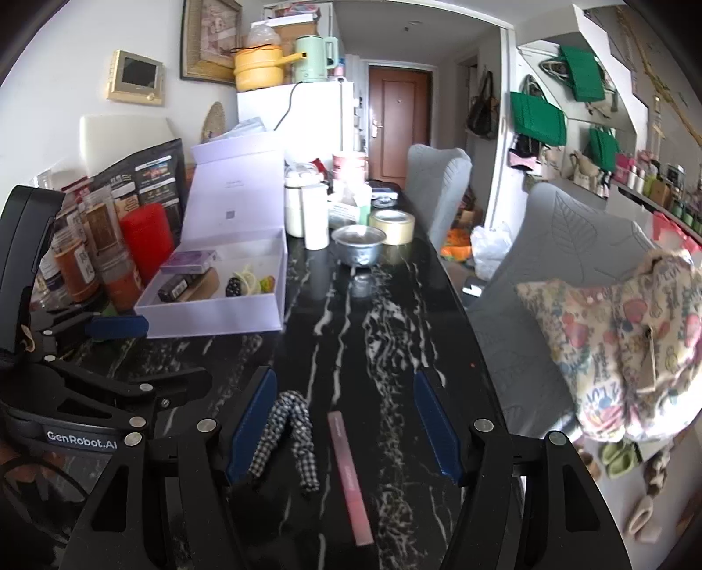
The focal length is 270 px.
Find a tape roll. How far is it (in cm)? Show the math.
Location: (398, 224)
Endpoints: (369, 224), (413, 229)
Size in the image = √((413 - 369)² + (229 - 224)²) = 44 px
Real size ≈ 9.6 cm
Depth = focal length · real size / size in the image = 270 · 9.6 / 44 = 58.9 cm
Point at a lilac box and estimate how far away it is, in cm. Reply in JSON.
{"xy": [235, 216], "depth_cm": 49.3}
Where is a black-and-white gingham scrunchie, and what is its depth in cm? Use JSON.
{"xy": [291, 404], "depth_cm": 23.3}
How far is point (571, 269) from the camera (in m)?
0.341
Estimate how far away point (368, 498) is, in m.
0.185
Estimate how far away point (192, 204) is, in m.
0.496
